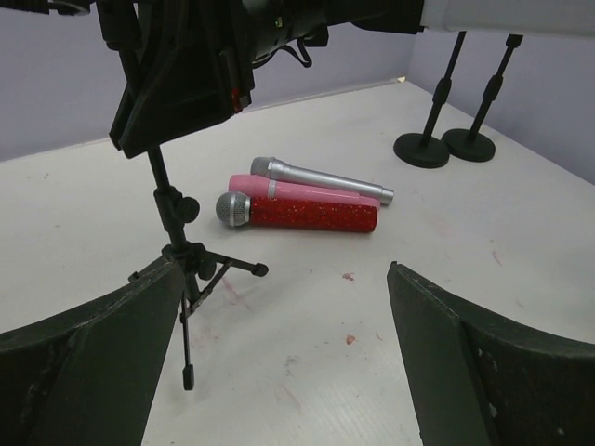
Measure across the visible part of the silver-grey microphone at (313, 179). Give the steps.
Physical size: about 23.2 cm
Edges: (252, 163), (391, 199)
Apparent size = sqrt((391 - 252)^2 + (199 - 163)^2) = 144 px
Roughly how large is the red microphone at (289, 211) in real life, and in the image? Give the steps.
Physical size: about 23.1 cm
Edges: (216, 208), (376, 216)
Apparent size = sqrt((376 - 216)^2 + (216 - 208)^2) = 160 px
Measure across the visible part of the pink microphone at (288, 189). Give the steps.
Physical size: about 22.6 cm
Edges: (229, 183), (373, 198)
Apparent size = sqrt((373 - 229)^2 + (198 - 183)^2) = 145 px
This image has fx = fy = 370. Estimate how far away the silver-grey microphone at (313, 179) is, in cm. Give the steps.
Distance = focal length * physical size / apparent size = 370 * 23.2 / 144 = 59.6 cm
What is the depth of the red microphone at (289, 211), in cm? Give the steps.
Distance = focal length * physical size / apparent size = 370 * 23.1 / 160 = 53.4 cm
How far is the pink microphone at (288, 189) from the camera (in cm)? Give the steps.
Distance = focal length * physical size / apparent size = 370 * 22.6 / 145 = 57.7 cm
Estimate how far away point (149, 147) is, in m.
0.261
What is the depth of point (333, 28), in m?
0.813
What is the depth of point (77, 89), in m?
0.612
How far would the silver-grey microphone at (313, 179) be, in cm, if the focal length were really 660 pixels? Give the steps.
Distance = focal length * physical size / apparent size = 660 * 23.2 / 144 = 106.3 cm
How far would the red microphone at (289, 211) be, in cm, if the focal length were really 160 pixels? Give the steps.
Distance = focal length * physical size / apparent size = 160 * 23.1 / 160 = 23.1 cm
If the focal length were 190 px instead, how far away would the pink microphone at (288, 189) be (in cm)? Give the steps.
Distance = focal length * physical size / apparent size = 190 * 22.6 / 145 = 29.6 cm
